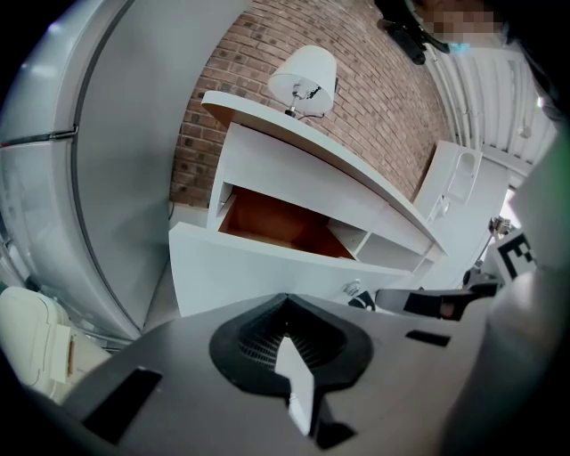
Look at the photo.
At what distance from the camera does the surface at (315, 158) appear (centimetres)?
Around 18 cm.

At what distance from the camera does the surface at (289, 146) appear (centimetres)?
Around 16 cm.

At what distance from the camera does the surface at (357, 199) appear (centimetres)?
Around 22 cm.

At what distance from the camera does the surface at (386, 301) appear (centimetres)?
Around 12 cm.

At what distance from the camera does the surface at (198, 142) appear (centimetres)?
Around 52 cm.

At what distance from the camera does the surface at (189, 186) appear (centimetres)?
Around 60 cm.

How far off is the surface at (222, 317) from whoever took this picture (centimetres)?
Around 6 cm.

